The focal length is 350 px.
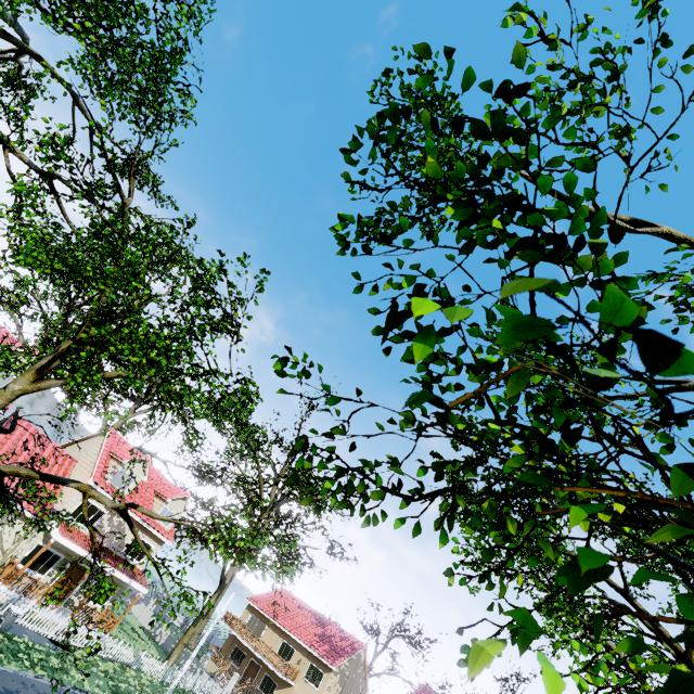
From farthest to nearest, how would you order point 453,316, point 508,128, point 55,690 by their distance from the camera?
point 55,690, point 508,128, point 453,316

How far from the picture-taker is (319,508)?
120 inches

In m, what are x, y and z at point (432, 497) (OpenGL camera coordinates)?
(0.60, -1.07, -2.46)

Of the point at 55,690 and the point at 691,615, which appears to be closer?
the point at 691,615

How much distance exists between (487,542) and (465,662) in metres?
1.27

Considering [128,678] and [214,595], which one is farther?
[214,595]

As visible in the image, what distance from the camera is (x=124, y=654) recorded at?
23031 millimetres

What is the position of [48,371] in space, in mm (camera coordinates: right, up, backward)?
(-6982, -570, -8109)

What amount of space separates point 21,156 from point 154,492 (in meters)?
23.6

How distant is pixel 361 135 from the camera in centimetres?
273

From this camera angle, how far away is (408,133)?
468 inches

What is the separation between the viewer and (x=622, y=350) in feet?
5.56

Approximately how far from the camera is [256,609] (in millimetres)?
40969

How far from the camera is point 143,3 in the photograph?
1502cm

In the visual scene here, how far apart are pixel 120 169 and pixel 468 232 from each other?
3939cm

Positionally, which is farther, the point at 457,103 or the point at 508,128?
the point at 457,103

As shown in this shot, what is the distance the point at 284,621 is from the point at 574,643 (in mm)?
42922

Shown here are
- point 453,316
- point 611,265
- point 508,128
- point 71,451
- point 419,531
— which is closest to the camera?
point 453,316

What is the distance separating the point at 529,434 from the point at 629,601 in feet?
123

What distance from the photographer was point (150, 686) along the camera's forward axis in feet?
70.7

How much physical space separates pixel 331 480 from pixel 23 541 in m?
28.0

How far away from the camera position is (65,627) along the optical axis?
20.2m

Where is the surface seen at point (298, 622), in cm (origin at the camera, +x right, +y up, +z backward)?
(-550, -3146, -3956)
